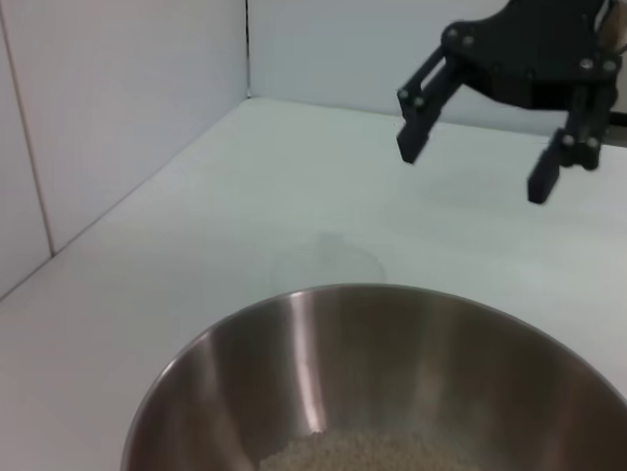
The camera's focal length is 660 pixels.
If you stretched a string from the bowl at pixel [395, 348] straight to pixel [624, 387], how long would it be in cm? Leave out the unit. 16.0
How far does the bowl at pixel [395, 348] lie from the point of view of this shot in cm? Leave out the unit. 38.3
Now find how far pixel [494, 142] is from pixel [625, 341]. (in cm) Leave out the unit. 32.9
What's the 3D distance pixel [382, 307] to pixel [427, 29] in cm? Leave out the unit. 46.9
